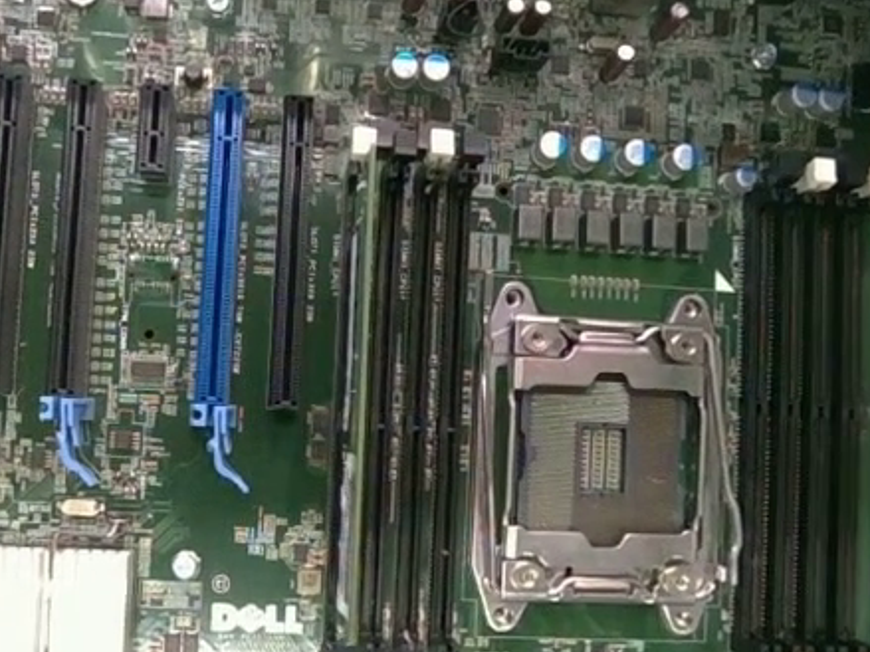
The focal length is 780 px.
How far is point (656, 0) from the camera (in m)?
0.235
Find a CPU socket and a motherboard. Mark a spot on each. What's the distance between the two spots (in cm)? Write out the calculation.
CPU socket: at (603, 490), depth ≈ 23.5 cm
Motherboard: at (290, 314), depth ≈ 23.0 cm
Offset in the image plane ≈ 10.8 cm
Depth offset = 23.5 − 23.0 = 0.5 cm
Distance = √(offset in the image plane² + depth offset²) = √(10.8² + 0.5²) = 10.8 cm
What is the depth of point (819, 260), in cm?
24.0
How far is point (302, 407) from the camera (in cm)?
23.1
